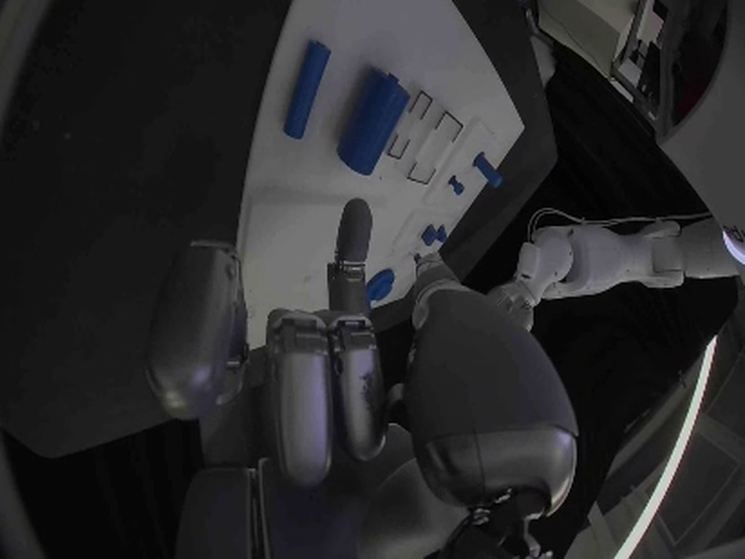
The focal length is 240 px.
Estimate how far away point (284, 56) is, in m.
0.11
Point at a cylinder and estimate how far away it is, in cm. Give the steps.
Position in the image: (382, 116)
Edge pixels: (348, 165), (393, 76)
Span in pixels = √((393 - 348)² + (165 - 76)²) = 100 px
Actual span ≈ 6.0 cm
Depth = focal length × actual span / span in pixels = 240 × 6.0 / 100 = 14.4 cm
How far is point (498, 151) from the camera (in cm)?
33.8
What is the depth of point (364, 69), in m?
0.15
